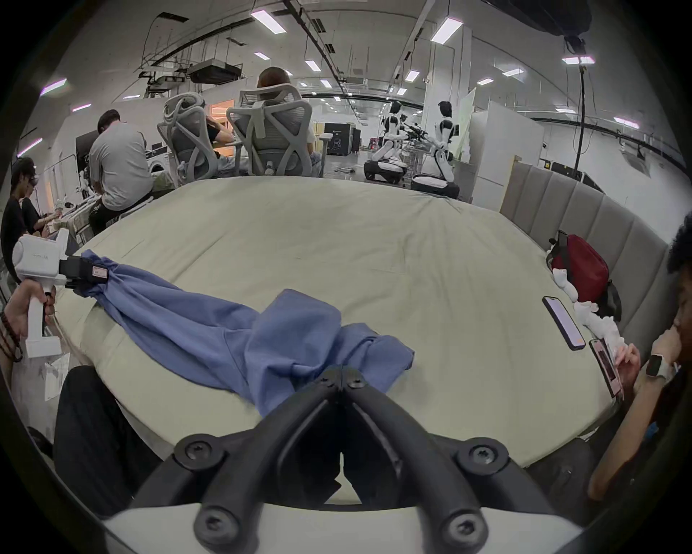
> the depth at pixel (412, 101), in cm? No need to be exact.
About 502 cm
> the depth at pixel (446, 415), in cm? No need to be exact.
About 17 cm
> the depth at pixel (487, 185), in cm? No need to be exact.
About 238 cm
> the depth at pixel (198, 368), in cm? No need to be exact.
About 17 cm
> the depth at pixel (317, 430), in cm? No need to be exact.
About 7 cm
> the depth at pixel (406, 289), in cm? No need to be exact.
About 34 cm
